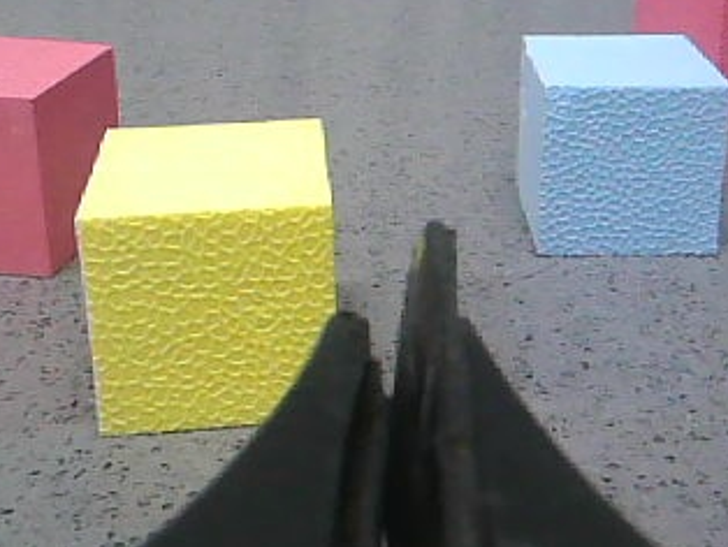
### Not the pixel distance, the real one: how far is pixel 476,137 from the yellow cube seen at 212,272?
a. 0.46 m
b. 0.94 m
c. 0.23 m
c

### How far off is the yellow cube seen at 212,272 from whoever took this picture?
a. 0.08 m
b. 0.05 m
c. 0.27 m
d. 0.15 m
c

### How far is pixel 26,332 from me, looking through this camera?
a. 0.34 m
b. 0.06 m
c. 0.11 m
d. 0.19 m
a

### camera to pixel 499,237 distance pls
a. 0.39 m
b. 0.81 m
a

### Of pixel 476,137 and pixel 464,427, which sits deeper in the scene?
a. pixel 464,427
b. pixel 476,137
b

